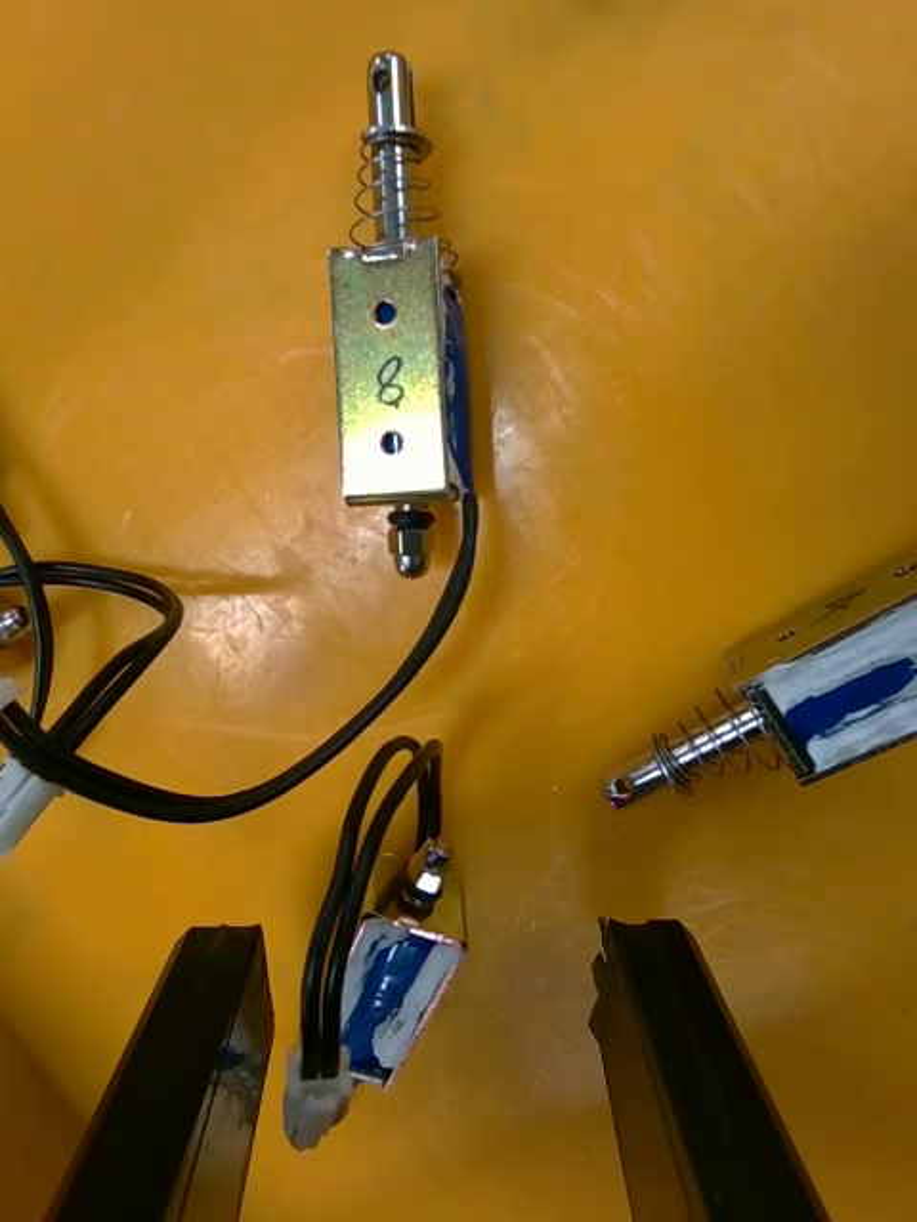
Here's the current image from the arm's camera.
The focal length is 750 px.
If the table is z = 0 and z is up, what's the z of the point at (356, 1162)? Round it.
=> 0 centimetres
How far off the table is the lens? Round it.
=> 10 centimetres
